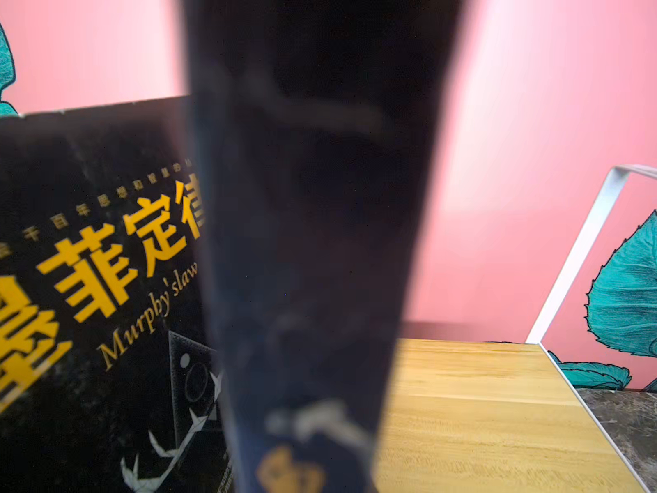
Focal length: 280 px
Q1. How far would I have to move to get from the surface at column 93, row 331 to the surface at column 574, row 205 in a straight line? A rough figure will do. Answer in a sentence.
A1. The distance from the surface at column 93, row 331 to the surface at column 574, row 205 is 47 centimeters.

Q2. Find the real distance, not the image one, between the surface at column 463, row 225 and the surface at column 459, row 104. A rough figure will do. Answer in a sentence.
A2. distance from the surface at column 463, row 225 to the surface at column 459, row 104 is roughly 14 centimeters

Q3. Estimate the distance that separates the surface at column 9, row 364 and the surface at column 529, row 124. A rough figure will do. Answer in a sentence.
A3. distance from the surface at column 9, row 364 to the surface at column 529, row 124 is roughly 43 centimeters

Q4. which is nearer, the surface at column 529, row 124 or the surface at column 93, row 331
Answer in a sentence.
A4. Out of the surface at column 529, row 124 and the surface at column 93, row 331, closest to the camera is the surface at column 93, row 331.

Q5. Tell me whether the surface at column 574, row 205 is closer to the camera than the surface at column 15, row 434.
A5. no

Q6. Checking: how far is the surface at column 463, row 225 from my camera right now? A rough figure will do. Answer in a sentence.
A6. The surface at column 463, row 225 lies at roughly 38 centimeters from the camera.

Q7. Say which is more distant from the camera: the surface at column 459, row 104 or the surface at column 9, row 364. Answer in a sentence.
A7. Between the surface at column 459, row 104 and the surface at column 9, row 364, the greater distance from the camera belongs to the surface at column 459, row 104.

